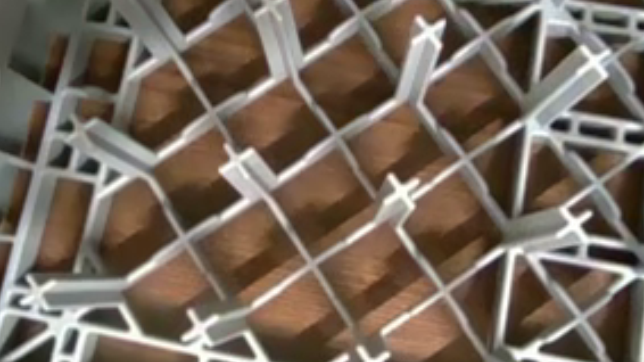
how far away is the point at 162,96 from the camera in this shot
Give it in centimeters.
34.0 centimeters
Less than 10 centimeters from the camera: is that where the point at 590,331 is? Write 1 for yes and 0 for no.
0
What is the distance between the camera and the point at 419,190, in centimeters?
32.2 centimeters
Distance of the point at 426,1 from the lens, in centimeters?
33.5 centimeters
